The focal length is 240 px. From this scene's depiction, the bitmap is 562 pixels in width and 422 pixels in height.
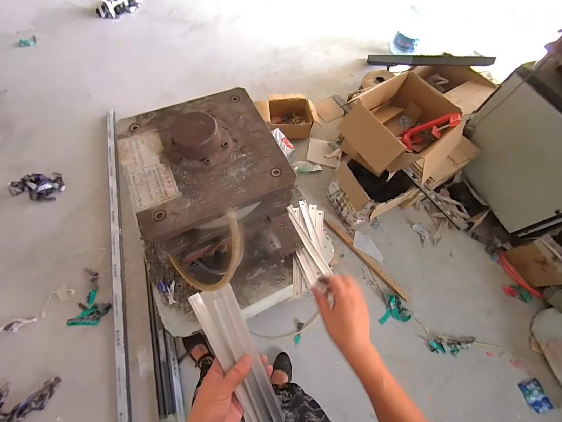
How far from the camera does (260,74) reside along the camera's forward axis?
2253 mm

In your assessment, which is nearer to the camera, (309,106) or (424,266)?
(424,266)

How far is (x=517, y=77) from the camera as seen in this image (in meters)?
1.20

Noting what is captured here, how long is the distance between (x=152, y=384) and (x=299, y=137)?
1703 mm

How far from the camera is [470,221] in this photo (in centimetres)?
161.1

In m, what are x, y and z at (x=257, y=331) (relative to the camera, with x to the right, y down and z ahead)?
(-0.122, 0.630, 1.268)

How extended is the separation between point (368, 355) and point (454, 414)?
4.396 feet

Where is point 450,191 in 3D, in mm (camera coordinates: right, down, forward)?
(1176, -135, 1680)

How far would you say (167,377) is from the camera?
45.02 inches

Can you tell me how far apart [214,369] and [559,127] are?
1668 millimetres

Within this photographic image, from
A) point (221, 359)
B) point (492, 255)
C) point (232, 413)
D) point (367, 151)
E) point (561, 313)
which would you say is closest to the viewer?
point (232, 413)

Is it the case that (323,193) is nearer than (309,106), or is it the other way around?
(323,193)

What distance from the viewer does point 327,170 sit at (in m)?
1.78

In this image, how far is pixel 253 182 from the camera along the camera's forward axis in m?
0.35

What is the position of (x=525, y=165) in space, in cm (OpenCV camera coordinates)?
(131.9, -24.3, 130.8)

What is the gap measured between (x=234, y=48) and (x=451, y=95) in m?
1.91

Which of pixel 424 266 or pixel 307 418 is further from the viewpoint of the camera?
pixel 424 266

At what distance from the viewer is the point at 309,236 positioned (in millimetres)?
600

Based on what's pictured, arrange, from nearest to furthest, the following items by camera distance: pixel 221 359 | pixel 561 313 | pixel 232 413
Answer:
pixel 232 413
pixel 221 359
pixel 561 313

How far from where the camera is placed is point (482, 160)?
1533 mm

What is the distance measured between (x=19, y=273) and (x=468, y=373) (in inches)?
101.45

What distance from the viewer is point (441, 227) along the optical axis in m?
1.66

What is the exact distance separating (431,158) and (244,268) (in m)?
0.94
